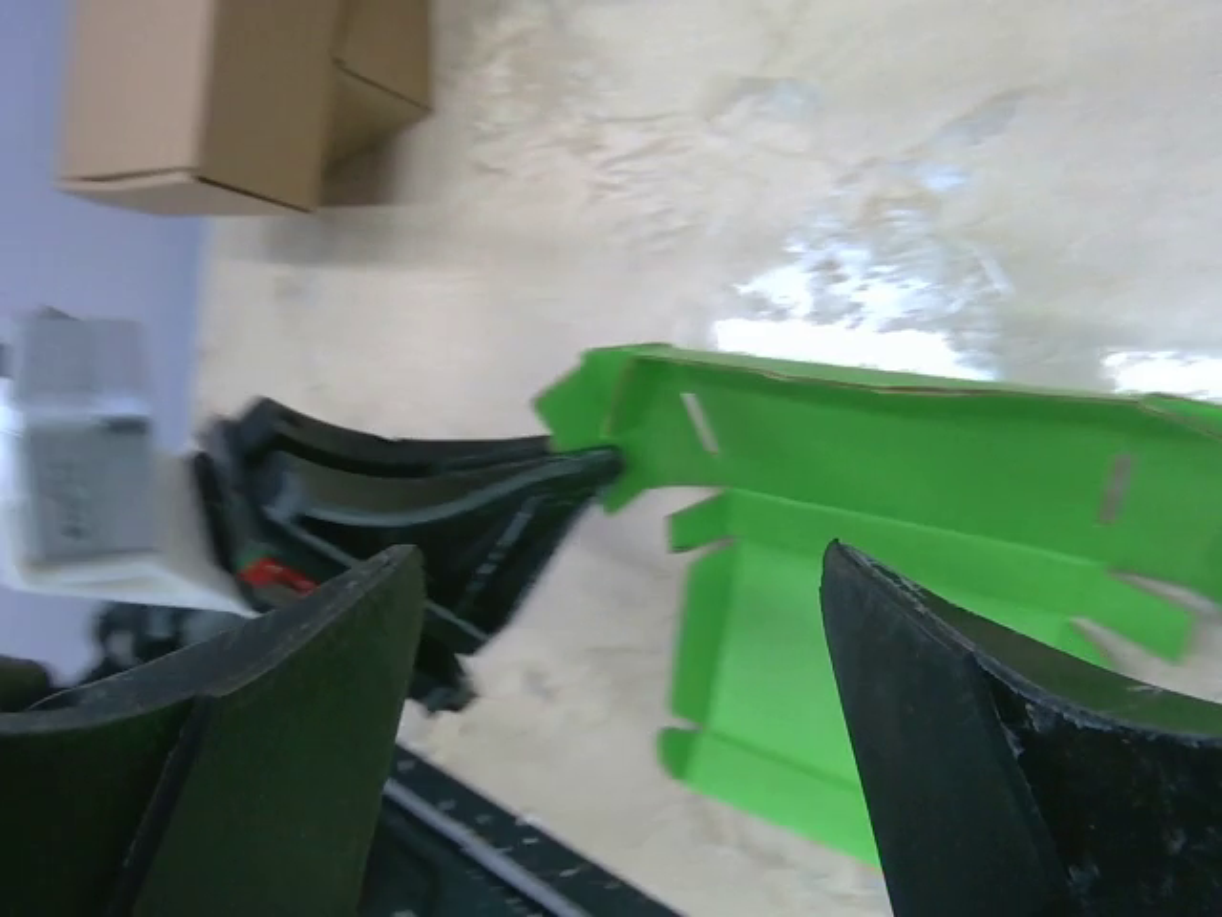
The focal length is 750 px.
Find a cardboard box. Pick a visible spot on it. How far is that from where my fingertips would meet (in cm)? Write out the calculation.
Where the fingertips would meet: pixel (619, 560), depth ≈ 14.9 cm
Cardboard box: pixel (205, 106), depth ≈ 32.9 cm
Ahead = object depth - fingertip depth = 32.9 - 14.9 = 18.0 cm
Right of the fingertips ≈ -18.5 cm
Down from the fingertips ≈ -17.9 cm
Total distance = √(ahead² + right² + down²) = √(18.0² + (-18.5)² + (-17.9)²) = 31.4 cm
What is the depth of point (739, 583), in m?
0.30
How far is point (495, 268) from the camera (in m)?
0.39
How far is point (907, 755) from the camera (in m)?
0.10
